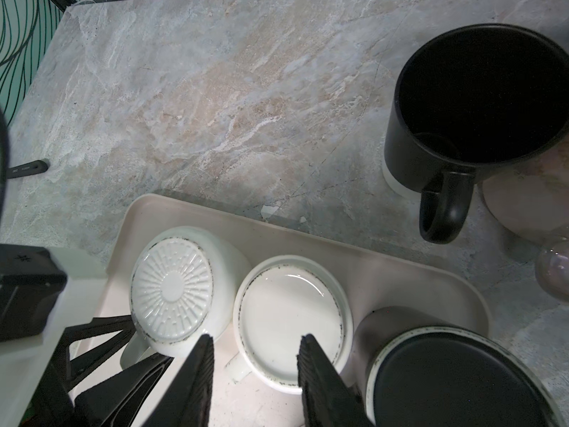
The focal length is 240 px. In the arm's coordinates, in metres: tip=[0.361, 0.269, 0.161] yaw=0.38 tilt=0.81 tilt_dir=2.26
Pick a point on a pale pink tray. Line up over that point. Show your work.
Pale pink tray: pixel (381, 280)
Where the gripper would land: (284, 323)
Offset right in the image ≈ 0.075 m
Offset up in the image ≈ 0.027 m
Image right, in the arm's axes = (cos(yaw), sin(yaw)) = (cos(0.38), sin(0.38)) = (0.929, 0.371)
Image up, in the arm's axes = (-sin(yaw), cos(yaw)) = (-0.371, 0.929)
Move = offset right × image right + offset up × image up = 0.075 × (0.929, 0.371) + 0.027 × (-0.371, 0.929) = (0.060, 0.053) m
Goal = tip + move = (0.361, 0.269) + (0.060, 0.053) = (0.421, 0.322) m
Length of the move = √(0.060² + 0.053²) = 0.080 m
Lined up before moving (within 0.02 m)? 0.080 ≥ 0.02, so no
